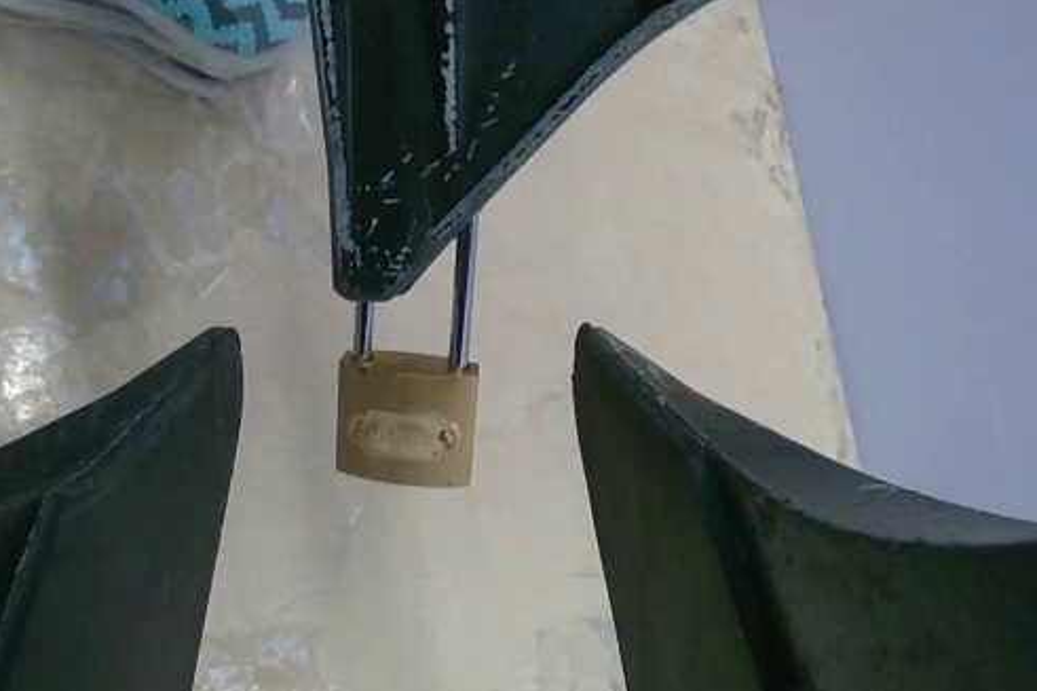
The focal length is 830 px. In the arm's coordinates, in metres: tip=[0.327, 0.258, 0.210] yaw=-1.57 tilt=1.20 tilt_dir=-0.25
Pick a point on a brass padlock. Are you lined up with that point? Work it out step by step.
Brass padlock: pixel (408, 406)
Spot straight below the gripper: (122, 400)
Gap right in the picture ≈ 0.016 m
Gap up in the picture ≈ -0.009 m
Picture right, in the arm's axes = (cos(yaw), sin(yaw)) = (cos(-1.57), sin(-1.57)) = (0.001, -1.000)
Picture up, in the arm's axes = (-sin(yaw), cos(yaw)) = (1.000, 0.001)
Move = gap right * picture right + gap up * picture up = 0.016 * (0.001, -1.000) + (-0.009) * (1.000, 0.001) = (-0.009, -0.016) m
Goal = tip + move = (0.327, 0.258) + (-0.009, -0.016) = (0.318, 0.242) m
Length of the move = sqrt((-0.009)^2 + (-0.016)^2) = 0.018 m
Lined up (within 0.02 m)? 0.018 < 0.02, so yes
